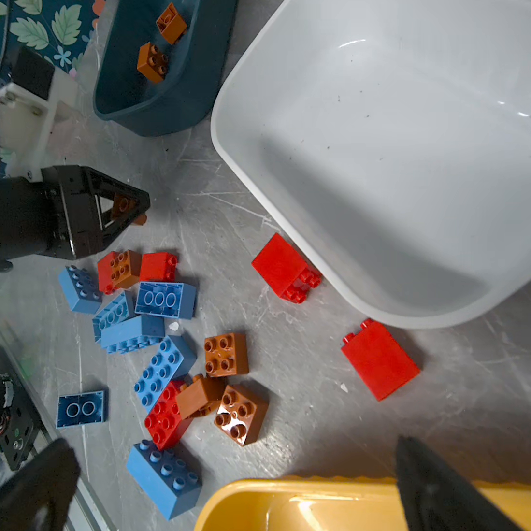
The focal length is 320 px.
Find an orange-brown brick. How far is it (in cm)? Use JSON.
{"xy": [226, 347], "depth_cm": 26.9}
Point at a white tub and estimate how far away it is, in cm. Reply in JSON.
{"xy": [438, 128], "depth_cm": 23.2}
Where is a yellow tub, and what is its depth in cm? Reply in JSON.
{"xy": [267, 523], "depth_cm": 23.4}
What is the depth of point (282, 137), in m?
0.301
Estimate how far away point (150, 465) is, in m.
0.273
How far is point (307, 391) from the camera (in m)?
0.246
